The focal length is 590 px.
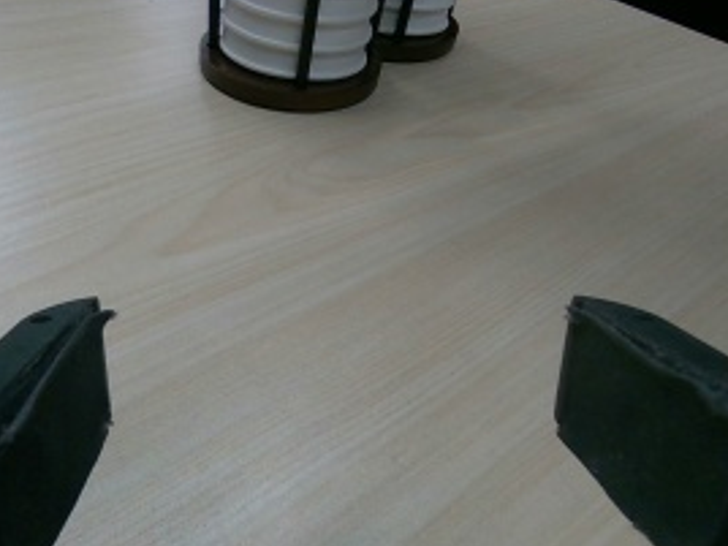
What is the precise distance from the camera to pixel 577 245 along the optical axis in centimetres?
26.6

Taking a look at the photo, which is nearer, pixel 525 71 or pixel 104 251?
pixel 104 251

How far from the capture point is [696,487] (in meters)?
0.074

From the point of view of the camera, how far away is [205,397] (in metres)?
0.175

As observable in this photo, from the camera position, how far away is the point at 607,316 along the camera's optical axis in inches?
3.64

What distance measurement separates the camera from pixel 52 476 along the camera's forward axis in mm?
73

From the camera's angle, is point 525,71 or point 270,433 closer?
point 270,433

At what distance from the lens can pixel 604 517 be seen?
173 mm

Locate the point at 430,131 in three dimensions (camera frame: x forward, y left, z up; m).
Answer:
(0.320, -0.034, 0.074)

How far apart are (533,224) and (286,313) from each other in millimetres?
127

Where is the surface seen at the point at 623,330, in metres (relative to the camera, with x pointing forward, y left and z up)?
(0.089, -0.036, -0.008)

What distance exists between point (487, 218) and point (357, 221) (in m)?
0.060

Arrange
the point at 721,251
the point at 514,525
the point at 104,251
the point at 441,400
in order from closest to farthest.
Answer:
the point at 514,525
the point at 441,400
the point at 104,251
the point at 721,251

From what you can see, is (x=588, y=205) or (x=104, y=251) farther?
(x=588, y=205)

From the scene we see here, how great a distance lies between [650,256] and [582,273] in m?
0.038

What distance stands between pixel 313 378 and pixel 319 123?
0.531 feet

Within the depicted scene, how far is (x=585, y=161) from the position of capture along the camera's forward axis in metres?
0.323

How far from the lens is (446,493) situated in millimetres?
168

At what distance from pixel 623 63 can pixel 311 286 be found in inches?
12.87

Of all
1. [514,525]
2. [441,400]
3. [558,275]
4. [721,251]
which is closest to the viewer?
[514,525]

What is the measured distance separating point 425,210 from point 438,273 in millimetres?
40

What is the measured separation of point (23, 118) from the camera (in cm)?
26.4

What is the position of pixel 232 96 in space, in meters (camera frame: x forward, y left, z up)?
(0.307, 0.070, 0.093)
